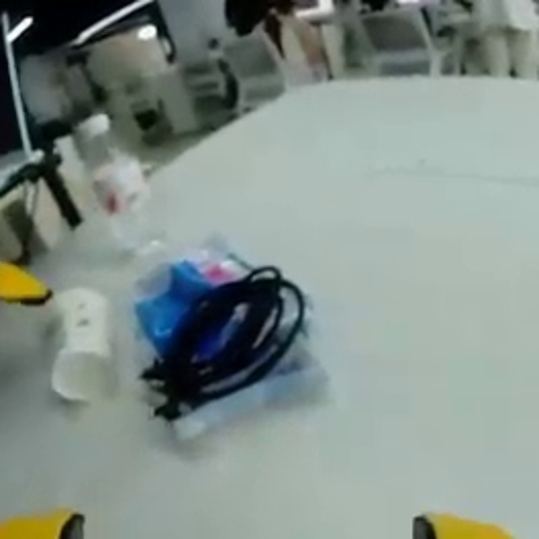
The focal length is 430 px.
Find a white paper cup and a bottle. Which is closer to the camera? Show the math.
White paper cup: pixel (82, 366), depth ≈ 32.3 cm
Bottle: pixel (115, 170), depth ≈ 45.4 cm
Depths: 32.3 < 45.4
Closer: white paper cup
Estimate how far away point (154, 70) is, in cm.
427.5
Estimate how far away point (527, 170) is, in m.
0.410
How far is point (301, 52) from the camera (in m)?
2.361
